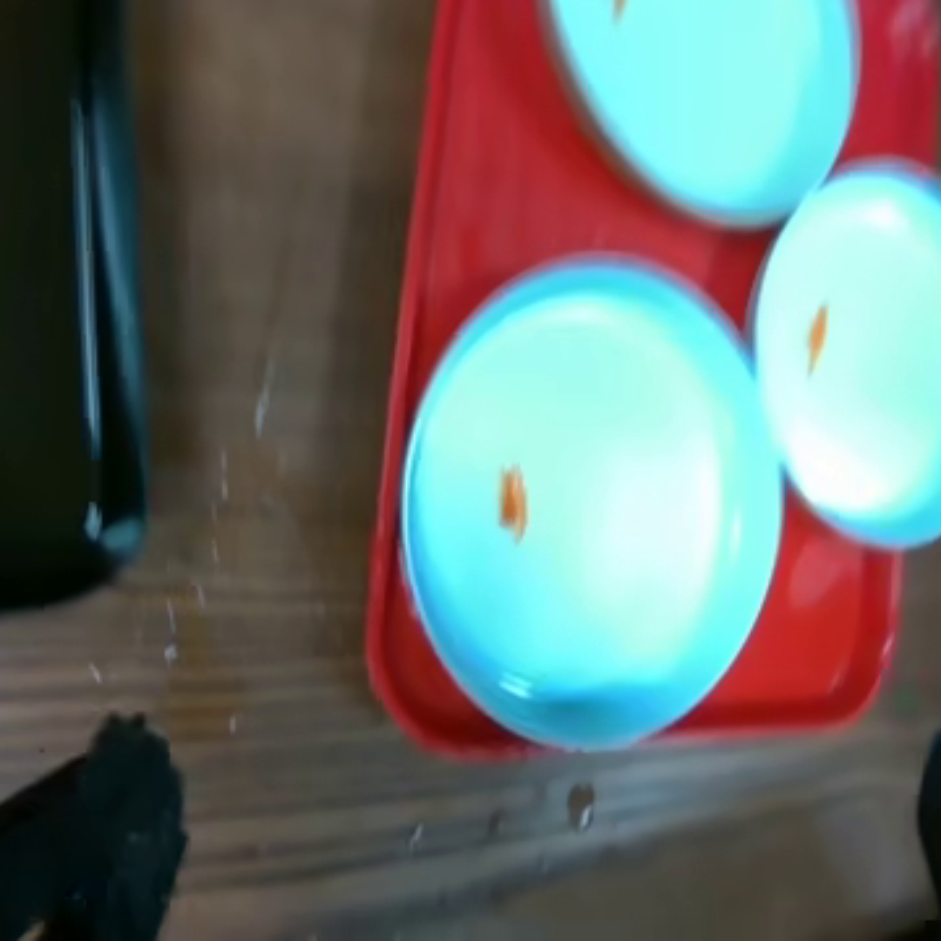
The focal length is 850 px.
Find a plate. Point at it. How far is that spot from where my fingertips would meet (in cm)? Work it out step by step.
Where the fingertips would meet: pixel (540, 773), depth ≈ 9.5 cm
Plate: pixel (589, 471), depth ≈ 34.3 cm
Forward = object depth − fingertip depth = 34.3 − 9.5 = 24.8 cm
Right of the fingertips ≈ 1.7 cm
Down from the fingertips ≈ -3.4 cm
Straight-line distance = √(forward² + right² + down²) = √(24.8² + 1.7² + (-3.4)²) = 25.1 cm
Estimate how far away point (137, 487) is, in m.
0.246
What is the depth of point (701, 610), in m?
0.374
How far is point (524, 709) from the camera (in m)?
0.317
